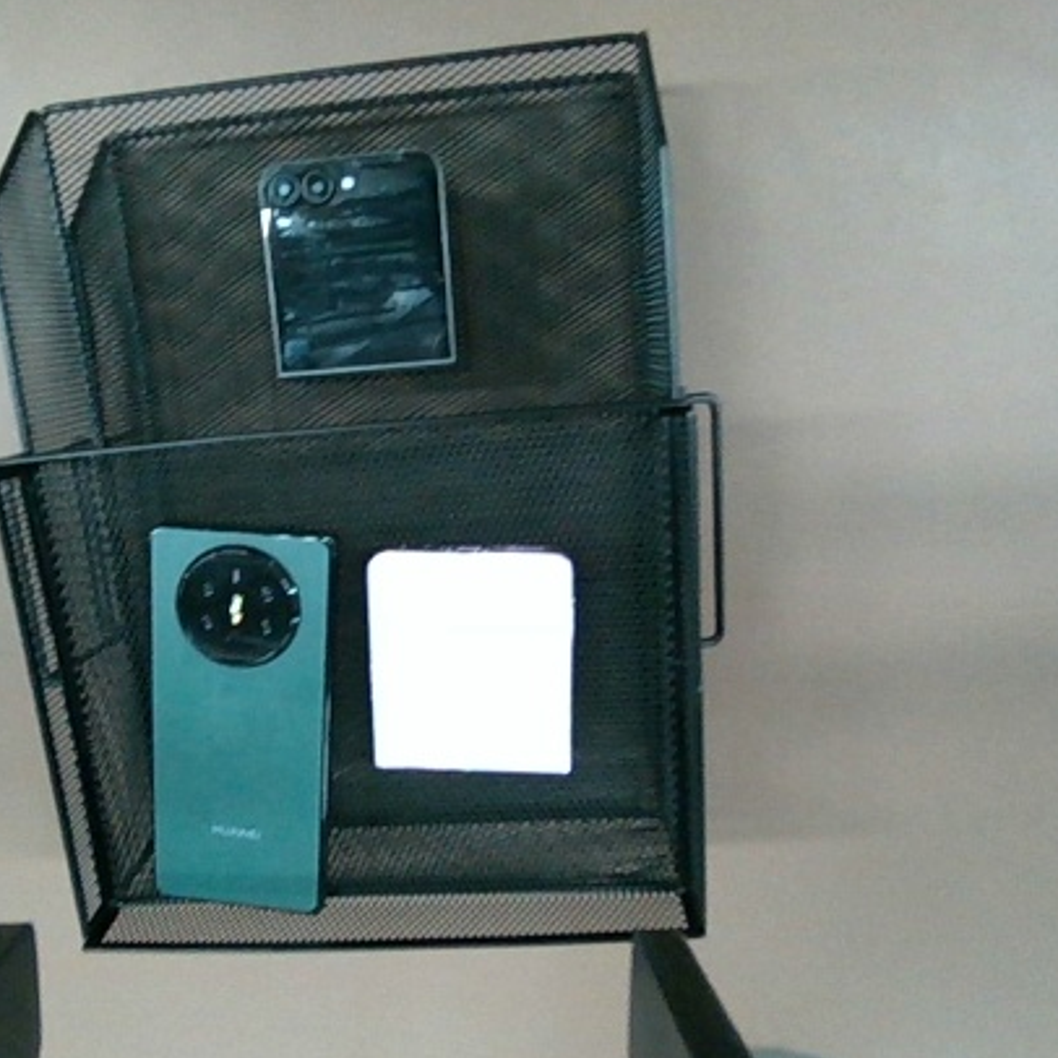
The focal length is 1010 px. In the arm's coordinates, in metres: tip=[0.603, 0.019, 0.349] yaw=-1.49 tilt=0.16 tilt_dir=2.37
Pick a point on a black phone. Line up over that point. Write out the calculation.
Black phone: pixel (355, 230)
Where the gripper would land: (443, 626)
Offset right in the picture ≈ -0.038 m
Offset up in the picture ≈ 0.145 m
Picture right, in the arm's axes = (cos(yaw), sin(yaw)) = (cos(-1.49), sin(-1.49)) = (0.081, -0.997)
Picture up, in the arm's axes = (-sin(yaw), cos(yaw)) = (0.997, 0.081)
Move = offset right * picture right + offset up * picture up = -0.038 * (0.081, -0.997) + 0.145 * (0.997, 0.081) = (0.141, 0.050) m
Goal = tip + move = (0.603, 0.019) + (0.141, 0.050) = (0.744, 0.069) m
Distance to move = sqrt(0.141^2 + 0.050^2) = 0.150 m
Lined up before moving (within 0.02 m)? 0.150 >= 0.02, so no
